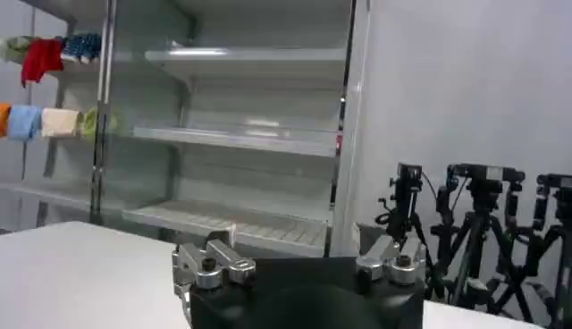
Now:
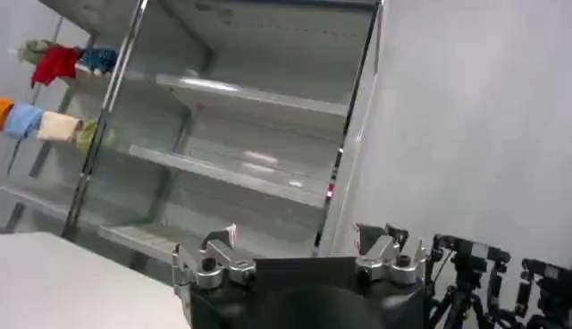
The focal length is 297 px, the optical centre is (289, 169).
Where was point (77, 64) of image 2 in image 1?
[62, 55]
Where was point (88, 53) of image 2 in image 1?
[71, 40]
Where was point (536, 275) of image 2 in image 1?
[552, 189]
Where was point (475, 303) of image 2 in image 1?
[494, 224]
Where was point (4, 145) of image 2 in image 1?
[12, 148]
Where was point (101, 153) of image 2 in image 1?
[107, 140]
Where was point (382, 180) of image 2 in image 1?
[389, 121]
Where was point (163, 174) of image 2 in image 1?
[171, 152]
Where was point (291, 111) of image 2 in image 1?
[287, 65]
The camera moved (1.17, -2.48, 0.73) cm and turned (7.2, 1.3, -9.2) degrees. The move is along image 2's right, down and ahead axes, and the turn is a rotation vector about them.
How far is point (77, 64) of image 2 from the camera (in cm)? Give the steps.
In image 1: (62, 55)
Lens distortion: small
Without the rotation = (62, 55) rotated by (-7.2, -1.3, 9.2) degrees = (80, 61)
Shift in x = 80 - 77 = 3 px, too small to triangulate
Estimated depth ≈ 143.5 cm
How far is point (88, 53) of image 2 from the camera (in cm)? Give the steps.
In image 1: (71, 40)
Lens distortion: small
Without the rotation = (71, 40) rotated by (-7.2, -1.3, 9.2) degrees = (92, 49)
Shift in x = 92 - 88 = 4 px, too small to triangulate
Estimated depth ≈ 143.1 cm
